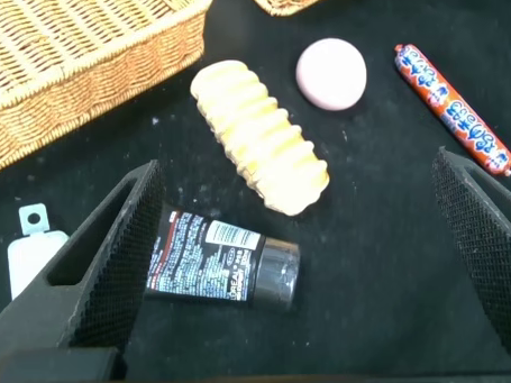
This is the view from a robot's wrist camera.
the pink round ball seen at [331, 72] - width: 2.6 inches
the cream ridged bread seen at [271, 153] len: 5.6 inches
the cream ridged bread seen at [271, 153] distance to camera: 11.2 inches
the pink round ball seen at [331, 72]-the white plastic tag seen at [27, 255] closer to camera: The white plastic tag
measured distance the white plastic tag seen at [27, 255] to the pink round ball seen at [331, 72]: 11.0 inches
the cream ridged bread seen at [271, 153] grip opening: 2.4 inches
